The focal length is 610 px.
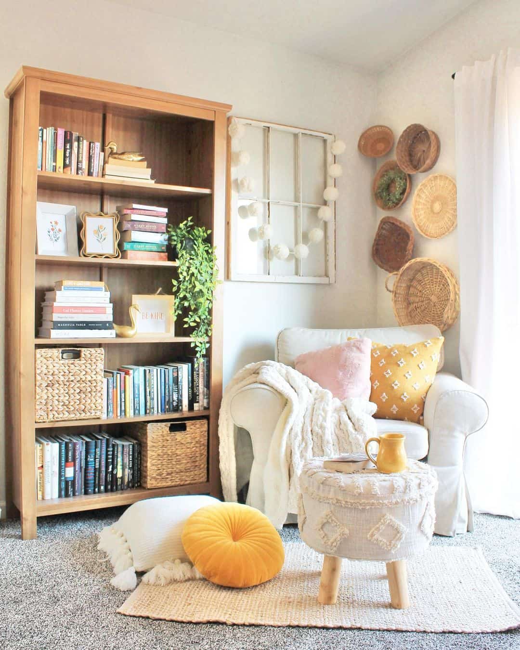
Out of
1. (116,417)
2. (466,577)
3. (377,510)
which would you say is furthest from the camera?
(116,417)

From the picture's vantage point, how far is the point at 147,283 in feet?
10.4

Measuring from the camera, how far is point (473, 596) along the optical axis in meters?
1.97

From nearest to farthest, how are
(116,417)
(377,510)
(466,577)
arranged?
(377,510)
(466,577)
(116,417)

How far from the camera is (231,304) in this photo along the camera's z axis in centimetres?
345

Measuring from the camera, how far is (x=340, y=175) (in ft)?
12.3

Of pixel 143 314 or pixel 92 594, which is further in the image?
pixel 143 314

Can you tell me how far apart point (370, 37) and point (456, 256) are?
52.5 inches

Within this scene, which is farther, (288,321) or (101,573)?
(288,321)

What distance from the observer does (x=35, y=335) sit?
2.85 metres

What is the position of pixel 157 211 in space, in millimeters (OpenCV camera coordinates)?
(-487, -540, 2900)

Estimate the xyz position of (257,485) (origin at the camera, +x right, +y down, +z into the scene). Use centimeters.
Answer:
(-1, 70, 266)

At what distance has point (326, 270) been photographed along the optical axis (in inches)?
148

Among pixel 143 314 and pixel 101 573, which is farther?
pixel 143 314

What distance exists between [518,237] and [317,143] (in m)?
1.42

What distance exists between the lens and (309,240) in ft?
12.1

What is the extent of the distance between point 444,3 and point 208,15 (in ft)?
3.95

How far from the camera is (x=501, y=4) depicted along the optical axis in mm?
2980

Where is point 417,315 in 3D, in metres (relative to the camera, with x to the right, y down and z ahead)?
(0.90, -0.06, 3.50)

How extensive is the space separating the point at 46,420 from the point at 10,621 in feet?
3.15

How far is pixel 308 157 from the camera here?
371 cm

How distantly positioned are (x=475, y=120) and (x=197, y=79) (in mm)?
1467

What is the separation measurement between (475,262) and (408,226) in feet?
2.24
